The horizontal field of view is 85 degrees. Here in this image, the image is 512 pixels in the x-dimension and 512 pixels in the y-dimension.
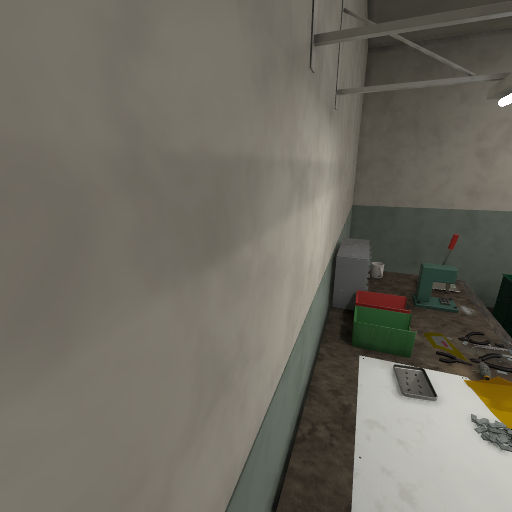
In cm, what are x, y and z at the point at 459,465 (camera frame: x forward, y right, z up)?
(72.3, 53.2, -54.8)

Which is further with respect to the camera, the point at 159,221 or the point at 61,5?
the point at 159,221

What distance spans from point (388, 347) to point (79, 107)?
50.12 inches

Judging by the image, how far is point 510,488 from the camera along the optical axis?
2.201ft

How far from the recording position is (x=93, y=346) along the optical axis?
0.16m

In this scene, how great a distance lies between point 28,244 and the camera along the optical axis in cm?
12.1

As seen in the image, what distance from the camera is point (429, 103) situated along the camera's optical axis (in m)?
2.71

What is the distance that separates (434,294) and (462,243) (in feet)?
5.71

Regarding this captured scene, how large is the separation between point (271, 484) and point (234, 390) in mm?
442

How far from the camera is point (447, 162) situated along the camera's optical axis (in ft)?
9.17

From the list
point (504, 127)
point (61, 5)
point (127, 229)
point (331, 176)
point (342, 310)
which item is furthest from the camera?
point (504, 127)

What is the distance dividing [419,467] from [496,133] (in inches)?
123.04

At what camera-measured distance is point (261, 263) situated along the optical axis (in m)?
0.41

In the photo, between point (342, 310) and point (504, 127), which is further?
point (504, 127)

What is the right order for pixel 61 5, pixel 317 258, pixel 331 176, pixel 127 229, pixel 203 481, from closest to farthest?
pixel 61 5, pixel 127 229, pixel 203 481, pixel 317 258, pixel 331 176

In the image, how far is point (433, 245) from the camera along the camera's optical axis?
3.06 metres

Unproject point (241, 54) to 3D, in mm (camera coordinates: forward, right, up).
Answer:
(285, -15, 208)

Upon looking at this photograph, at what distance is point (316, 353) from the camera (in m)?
1.24

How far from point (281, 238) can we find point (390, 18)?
2706 mm

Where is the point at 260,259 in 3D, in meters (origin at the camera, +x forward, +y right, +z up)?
(0.408, 0.007, -0.005)

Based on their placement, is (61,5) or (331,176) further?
(331,176)

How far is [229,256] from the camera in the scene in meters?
0.31

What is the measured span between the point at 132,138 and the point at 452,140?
135.03 inches
